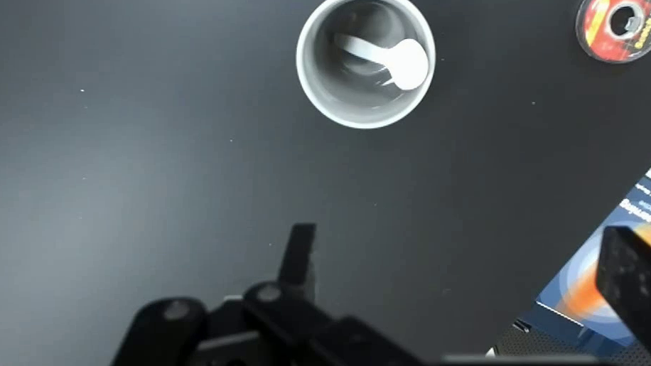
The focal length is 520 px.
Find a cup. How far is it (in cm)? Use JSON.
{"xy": [352, 92], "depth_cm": 39.6}
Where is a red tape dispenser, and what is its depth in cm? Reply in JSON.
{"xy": [614, 45], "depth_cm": 41.8}
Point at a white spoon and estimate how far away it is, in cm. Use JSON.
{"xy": [403, 57], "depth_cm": 33.3}
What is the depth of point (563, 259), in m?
0.52
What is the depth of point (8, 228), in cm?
51.7
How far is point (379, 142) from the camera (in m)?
0.47
